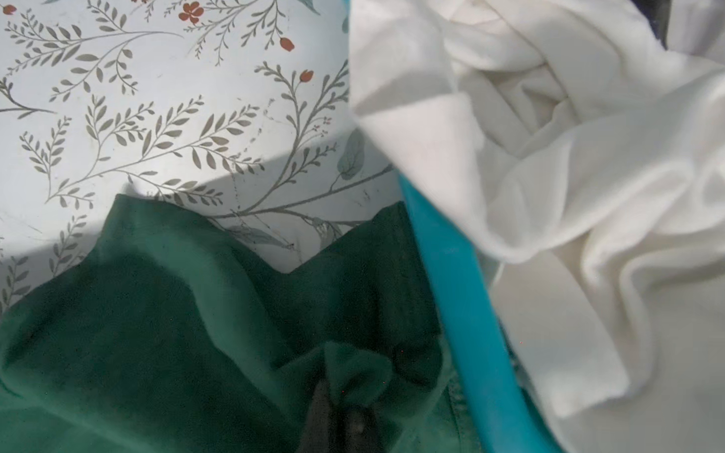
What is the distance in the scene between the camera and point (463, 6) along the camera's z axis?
0.177 meters

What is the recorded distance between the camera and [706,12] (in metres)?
0.172

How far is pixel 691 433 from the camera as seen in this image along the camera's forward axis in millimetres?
86

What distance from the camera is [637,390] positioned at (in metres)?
0.098

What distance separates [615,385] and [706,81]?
0.089m

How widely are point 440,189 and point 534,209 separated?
0.150 ft

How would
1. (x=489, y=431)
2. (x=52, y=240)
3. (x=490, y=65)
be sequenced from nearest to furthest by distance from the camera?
(x=489, y=431), (x=490, y=65), (x=52, y=240)

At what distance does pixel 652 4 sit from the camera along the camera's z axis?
0.169 meters

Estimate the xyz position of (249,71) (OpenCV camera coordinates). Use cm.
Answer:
(-7.0, -9.0, 19.9)

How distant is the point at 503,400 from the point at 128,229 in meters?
0.204

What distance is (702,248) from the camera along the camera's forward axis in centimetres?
11.0

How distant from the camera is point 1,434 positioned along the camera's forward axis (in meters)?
0.180

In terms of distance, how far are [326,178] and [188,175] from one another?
8.4cm

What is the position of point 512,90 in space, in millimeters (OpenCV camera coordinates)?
(77, -66, 175)

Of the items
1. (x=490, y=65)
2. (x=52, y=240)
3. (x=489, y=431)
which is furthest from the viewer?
(x=52, y=240)

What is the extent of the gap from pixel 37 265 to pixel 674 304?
1.000 feet

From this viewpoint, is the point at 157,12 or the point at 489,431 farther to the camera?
the point at 157,12

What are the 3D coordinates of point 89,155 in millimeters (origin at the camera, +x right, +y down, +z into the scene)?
(-170, -42, 196)

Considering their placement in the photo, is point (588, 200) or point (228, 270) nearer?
point (588, 200)

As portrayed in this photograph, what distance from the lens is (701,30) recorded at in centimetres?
17.4

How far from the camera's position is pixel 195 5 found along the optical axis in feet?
0.659

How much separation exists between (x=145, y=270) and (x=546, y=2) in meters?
0.254

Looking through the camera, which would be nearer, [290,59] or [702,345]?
[702,345]
